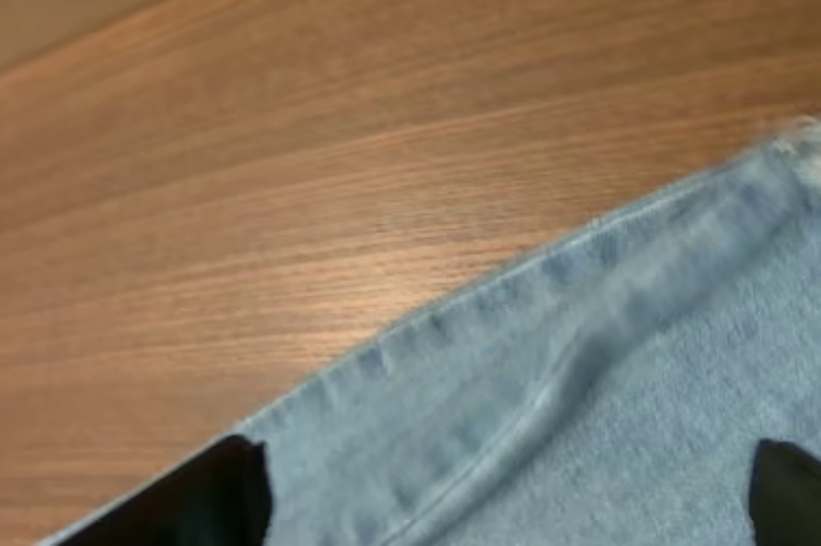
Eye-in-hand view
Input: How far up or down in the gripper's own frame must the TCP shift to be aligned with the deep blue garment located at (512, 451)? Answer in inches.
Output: In the gripper's frame, the vertical correction needed to align with the deep blue garment located at (512, 451) is 3.0 in down.
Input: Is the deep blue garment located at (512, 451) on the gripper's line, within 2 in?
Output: No.
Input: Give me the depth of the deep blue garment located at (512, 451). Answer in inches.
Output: The z-distance from the camera to the deep blue garment located at (512, 451) is 8.1 in.
